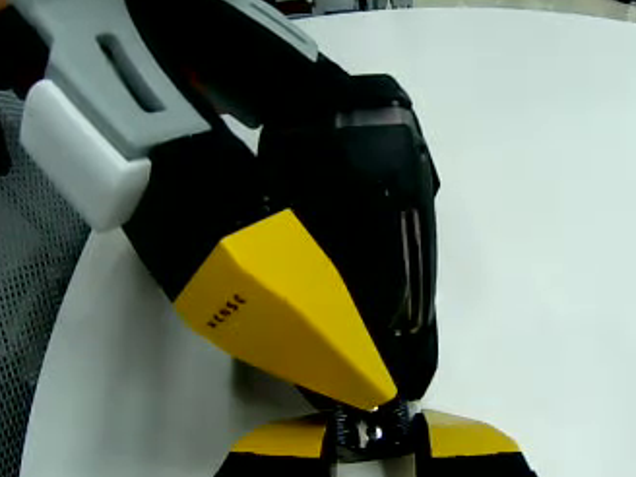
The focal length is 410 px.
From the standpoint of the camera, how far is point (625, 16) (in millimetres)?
2399

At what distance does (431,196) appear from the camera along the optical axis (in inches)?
3.72

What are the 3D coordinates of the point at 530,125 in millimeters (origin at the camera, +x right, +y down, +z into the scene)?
(130, -70, 223)

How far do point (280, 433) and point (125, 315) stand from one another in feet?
0.353

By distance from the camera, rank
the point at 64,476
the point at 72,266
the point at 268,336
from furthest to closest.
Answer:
the point at 72,266, the point at 64,476, the point at 268,336

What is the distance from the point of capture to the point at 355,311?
87 mm

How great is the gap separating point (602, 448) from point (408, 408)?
7.0cm

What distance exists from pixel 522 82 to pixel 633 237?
158mm

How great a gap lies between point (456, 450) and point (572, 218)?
0.139 m

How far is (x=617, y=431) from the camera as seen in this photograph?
0.102 meters

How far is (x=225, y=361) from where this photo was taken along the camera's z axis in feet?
0.483

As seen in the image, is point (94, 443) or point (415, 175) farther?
point (94, 443)

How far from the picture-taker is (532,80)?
0.263 m

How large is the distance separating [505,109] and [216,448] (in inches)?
9.74

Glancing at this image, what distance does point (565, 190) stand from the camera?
0.597ft

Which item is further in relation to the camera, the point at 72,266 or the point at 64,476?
the point at 72,266

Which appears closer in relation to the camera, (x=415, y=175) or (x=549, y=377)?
(x=415, y=175)

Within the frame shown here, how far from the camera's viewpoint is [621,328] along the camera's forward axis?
0.127m

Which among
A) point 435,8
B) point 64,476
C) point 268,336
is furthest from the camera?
point 435,8

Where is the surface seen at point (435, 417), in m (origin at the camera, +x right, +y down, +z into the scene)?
(0.030, 0.049, 0.100)

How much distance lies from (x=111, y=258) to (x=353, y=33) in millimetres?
296

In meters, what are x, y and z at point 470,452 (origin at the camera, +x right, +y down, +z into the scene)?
(0.033, 0.049, 0.080)

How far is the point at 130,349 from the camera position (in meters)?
0.155
